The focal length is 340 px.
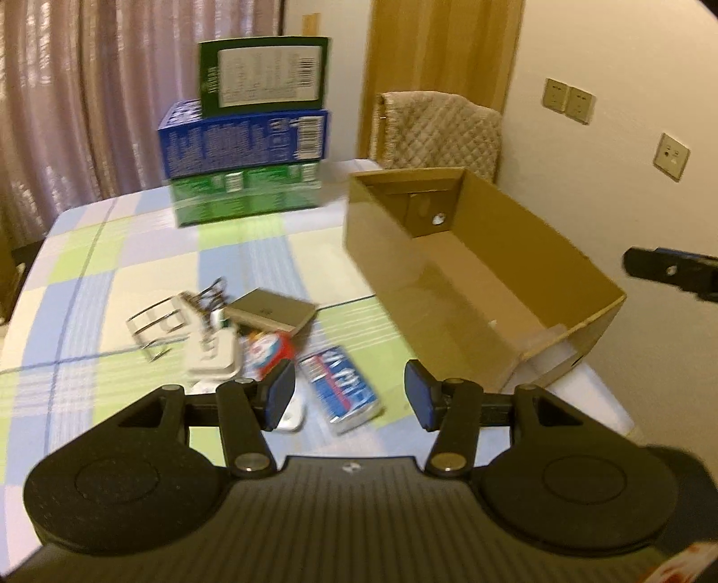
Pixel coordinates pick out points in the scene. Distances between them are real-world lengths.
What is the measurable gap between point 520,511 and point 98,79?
1.569 metres

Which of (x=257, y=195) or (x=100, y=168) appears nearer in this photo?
(x=257, y=195)

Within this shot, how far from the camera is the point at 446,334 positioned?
30.8 centimetres

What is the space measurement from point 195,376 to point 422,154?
0.737 meters

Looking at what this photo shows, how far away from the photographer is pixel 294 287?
1.489 feet

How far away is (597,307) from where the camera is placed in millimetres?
332

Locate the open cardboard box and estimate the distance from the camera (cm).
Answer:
(484, 287), 48.5 cm

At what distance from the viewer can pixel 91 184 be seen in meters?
1.149

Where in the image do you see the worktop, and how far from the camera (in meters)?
[111, 278], 0.425 meters

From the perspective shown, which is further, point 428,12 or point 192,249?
point 428,12

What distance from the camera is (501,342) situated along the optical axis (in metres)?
0.235

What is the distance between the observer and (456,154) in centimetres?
84.7

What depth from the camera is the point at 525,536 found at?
0.125ft

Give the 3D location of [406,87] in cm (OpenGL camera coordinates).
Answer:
(13.8, 49.5, -72.7)

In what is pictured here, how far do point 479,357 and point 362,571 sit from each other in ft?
0.839

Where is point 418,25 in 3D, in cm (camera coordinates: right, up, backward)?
(16.0, 62.8, -61.9)

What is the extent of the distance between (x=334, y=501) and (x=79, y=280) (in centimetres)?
56.9

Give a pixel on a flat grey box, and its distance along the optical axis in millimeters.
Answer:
(271, 311), 373 millimeters

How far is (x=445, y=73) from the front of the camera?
737mm

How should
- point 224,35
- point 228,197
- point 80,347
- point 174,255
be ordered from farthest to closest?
1. point 224,35
2. point 228,197
3. point 174,255
4. point 80,347
